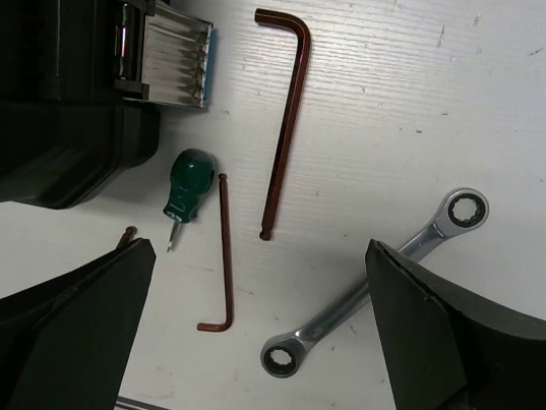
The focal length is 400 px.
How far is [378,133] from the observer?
12.01 inches

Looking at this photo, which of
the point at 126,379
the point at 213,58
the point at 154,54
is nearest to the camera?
the point at 154,54

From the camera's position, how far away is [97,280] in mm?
105

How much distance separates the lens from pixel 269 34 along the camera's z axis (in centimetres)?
30.7

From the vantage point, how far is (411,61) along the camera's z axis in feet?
0.954

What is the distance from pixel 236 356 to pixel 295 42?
0.278 metres

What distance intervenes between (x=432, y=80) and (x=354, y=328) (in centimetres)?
20.8

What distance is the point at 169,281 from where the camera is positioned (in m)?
0.368

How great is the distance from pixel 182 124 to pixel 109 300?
24.4 cm

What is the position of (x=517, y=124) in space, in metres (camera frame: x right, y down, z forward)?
(0.177, -0.058, 0.284)

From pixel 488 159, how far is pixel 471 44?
0.084 metres

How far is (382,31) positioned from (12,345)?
0.296 metres

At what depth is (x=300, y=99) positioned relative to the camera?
0.311 meters

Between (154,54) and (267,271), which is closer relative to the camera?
(154,54)

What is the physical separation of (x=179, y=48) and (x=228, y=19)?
61 millimetres

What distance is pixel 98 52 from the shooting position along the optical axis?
0.714 ft

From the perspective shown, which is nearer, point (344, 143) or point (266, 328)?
point (344, 143)

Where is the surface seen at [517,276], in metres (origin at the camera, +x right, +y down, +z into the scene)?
(0.189, 0.055, 0.304)

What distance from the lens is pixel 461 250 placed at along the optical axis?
1.013 feet

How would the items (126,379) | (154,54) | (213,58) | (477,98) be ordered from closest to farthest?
(154,54) → (477,98) → (213,58) → (126,379)

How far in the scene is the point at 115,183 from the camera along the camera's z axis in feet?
1.179

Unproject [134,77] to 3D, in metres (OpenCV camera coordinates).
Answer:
(-0.083, -0.077, 0.239)

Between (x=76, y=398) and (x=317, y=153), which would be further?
(x=317, y=153)
